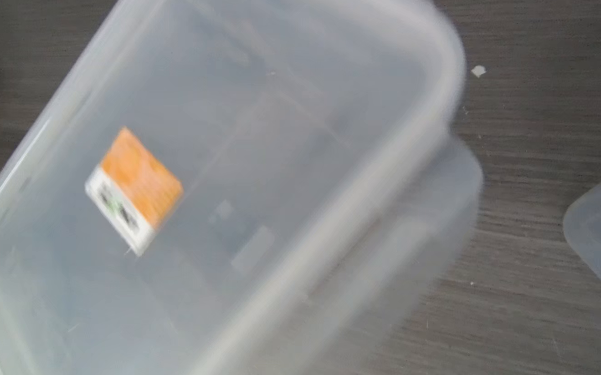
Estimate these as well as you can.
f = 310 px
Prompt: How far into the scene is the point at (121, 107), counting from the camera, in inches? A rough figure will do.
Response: 8 in.

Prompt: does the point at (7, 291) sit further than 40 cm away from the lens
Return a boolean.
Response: False

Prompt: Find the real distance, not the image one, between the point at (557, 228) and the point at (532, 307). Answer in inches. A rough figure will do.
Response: 2 in.

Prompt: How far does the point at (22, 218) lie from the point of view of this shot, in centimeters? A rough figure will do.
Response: 19 cm.

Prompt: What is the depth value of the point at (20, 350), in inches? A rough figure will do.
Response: 6 in.

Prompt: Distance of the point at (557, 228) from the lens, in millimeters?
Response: 197 mm.

